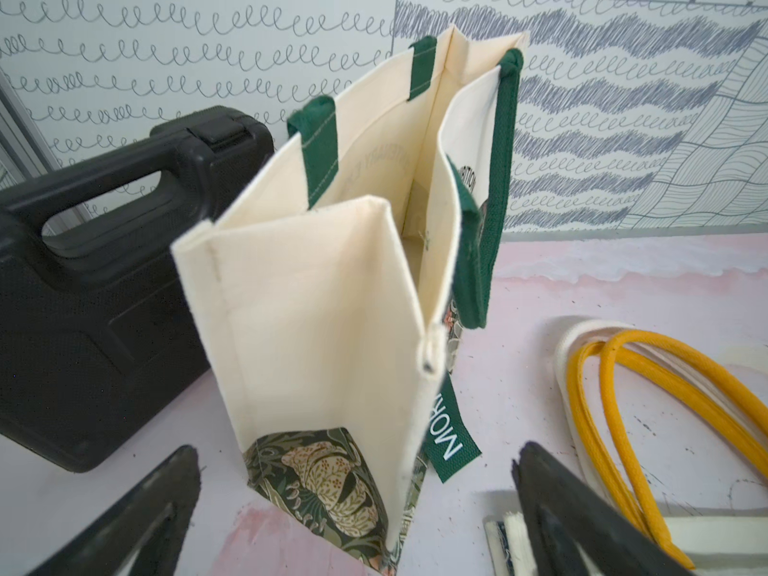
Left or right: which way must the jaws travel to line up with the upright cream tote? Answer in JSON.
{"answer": "left"}
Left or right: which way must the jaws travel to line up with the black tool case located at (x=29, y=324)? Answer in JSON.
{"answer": "left"}
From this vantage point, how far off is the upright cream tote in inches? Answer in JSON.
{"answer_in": 4.7}
